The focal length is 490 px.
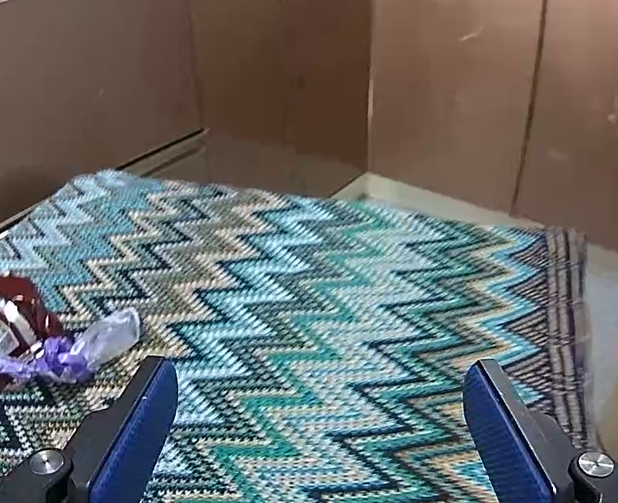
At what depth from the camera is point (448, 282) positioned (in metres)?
0.413

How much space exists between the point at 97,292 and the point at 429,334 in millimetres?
289

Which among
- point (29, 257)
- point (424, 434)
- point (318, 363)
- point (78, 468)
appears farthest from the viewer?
point (29, 257)

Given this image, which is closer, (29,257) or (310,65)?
(29,257)

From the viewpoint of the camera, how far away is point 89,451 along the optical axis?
0.079 metres

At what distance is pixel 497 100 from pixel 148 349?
1.033 meters

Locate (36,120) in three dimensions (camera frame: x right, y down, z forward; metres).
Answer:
(-0.374, -0.176, 0.578)

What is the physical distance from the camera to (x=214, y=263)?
0.445m

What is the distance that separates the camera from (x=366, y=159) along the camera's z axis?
1.413 m

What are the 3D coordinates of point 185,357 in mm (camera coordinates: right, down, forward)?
(-92, 79, 351)

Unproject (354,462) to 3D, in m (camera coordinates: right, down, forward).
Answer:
(0.027, 0.129, 0.278)

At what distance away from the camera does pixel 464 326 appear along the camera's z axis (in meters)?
0.369

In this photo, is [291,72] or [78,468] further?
[291,72]

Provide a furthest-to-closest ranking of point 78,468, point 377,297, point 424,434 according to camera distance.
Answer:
1. point 377,297
2. point 424,434
3. point 78,468

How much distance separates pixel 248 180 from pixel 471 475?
2.729ft

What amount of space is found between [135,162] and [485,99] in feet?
2.723

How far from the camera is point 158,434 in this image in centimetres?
10.1

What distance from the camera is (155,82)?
0.725 meters

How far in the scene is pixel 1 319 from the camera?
33.3 cm

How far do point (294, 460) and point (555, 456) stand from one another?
23.0 centimetres

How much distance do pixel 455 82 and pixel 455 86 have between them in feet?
0.037

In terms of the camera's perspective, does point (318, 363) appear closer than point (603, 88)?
Yes

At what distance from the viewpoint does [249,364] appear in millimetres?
345
